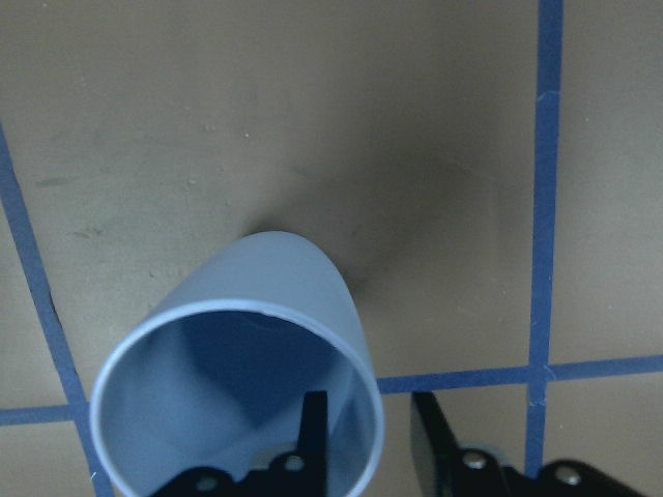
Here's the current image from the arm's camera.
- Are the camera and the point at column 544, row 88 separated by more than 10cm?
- yep
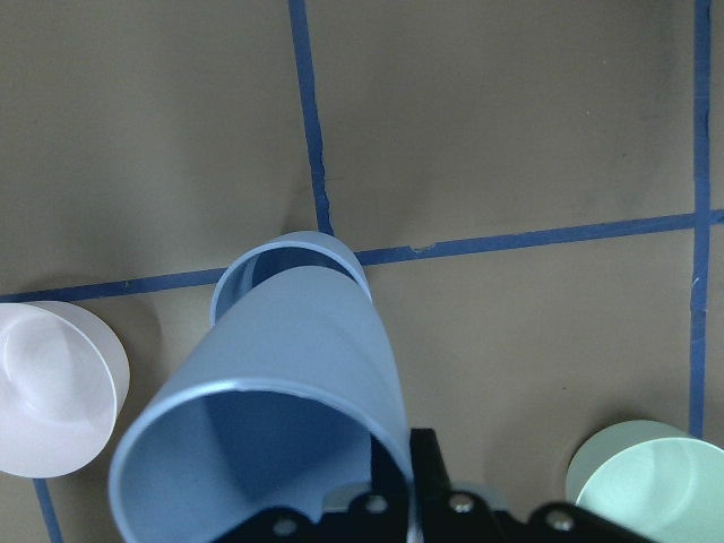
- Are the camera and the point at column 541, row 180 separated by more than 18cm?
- yep
